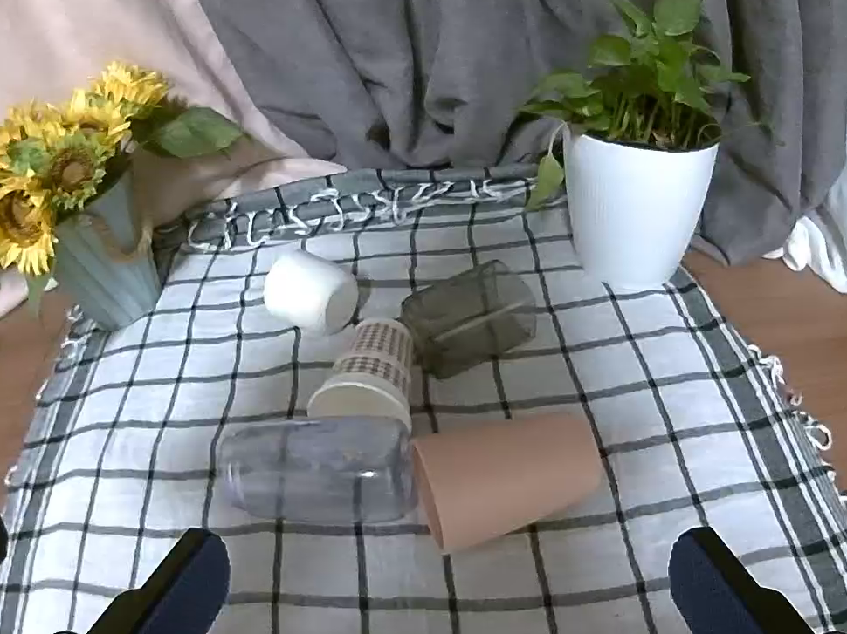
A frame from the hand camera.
Would cropping away the left half of this picture keep the white plant pot seen at column 636, row 201 in view? Yes
In the camera image, is it false that the white cup seen at column 311, row 292 isn't on the brown paper cup seen at column 485, row 480's right? No
Suppose the gripper picks items starting from the bottom of the frame and working up. Which of the brown paper cup seen at column 485, row 480 or the patterned paper cup seen at column 369, row 382 does it pick second? The patterned paper cup
To set a sponge in the same half of the image as the white plant pot seen at column 636, row 201, should the robot put it in the left or right half? Right
